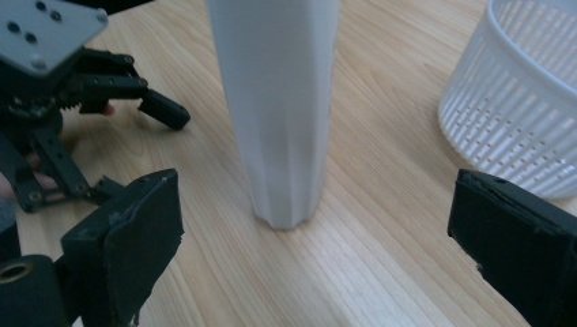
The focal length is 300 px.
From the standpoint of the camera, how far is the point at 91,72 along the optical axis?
0.733 ft

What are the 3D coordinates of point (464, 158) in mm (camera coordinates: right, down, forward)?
(143, -4, 237)

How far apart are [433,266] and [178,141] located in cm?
22.5

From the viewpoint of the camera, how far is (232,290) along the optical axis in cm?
19.1

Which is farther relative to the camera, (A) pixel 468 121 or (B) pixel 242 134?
(A) pixel 468 121

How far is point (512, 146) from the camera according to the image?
194 millimetres

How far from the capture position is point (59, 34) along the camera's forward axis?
0.157 meters

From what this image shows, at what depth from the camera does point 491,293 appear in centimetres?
18.1

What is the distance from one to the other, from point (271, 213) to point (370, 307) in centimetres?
8.4

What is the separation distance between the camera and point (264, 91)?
11.8 centimetres

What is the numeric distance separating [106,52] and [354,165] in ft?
0.702

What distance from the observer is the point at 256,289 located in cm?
19.1

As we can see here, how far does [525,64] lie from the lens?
0.168 metres

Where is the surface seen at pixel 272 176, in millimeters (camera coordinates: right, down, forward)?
(-8, 7, 163)

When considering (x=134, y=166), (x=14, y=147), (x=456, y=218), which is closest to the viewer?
(x=456, y=218)

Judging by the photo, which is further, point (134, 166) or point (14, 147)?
point (134, 166)

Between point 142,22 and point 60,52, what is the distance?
0.888 ft

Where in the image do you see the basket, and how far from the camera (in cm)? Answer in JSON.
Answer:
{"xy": [523, 102], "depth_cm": 17.6}

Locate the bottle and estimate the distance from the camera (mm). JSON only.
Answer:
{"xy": [281, 102], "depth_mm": 122}
